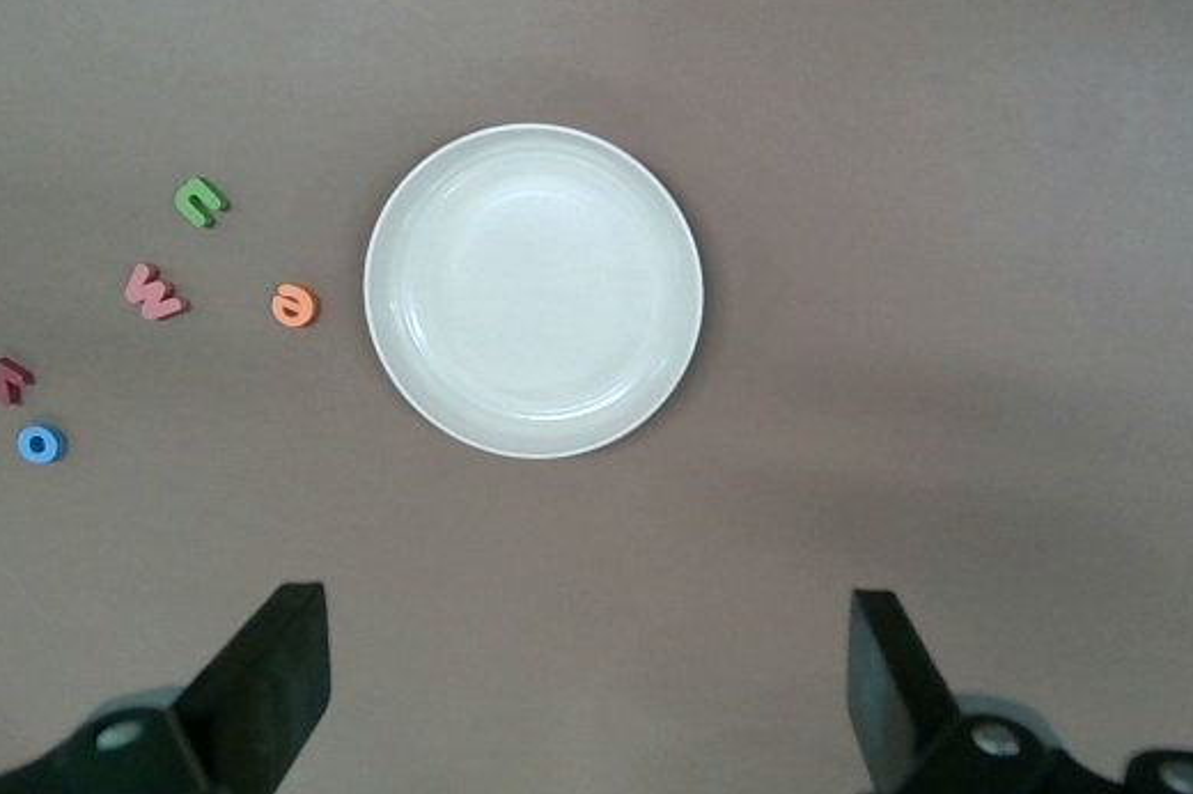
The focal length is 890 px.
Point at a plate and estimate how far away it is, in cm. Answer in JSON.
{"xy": [535, 292], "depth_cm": 53.7}
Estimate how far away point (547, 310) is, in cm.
53.9
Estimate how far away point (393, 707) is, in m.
0.592
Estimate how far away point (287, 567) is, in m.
0.577
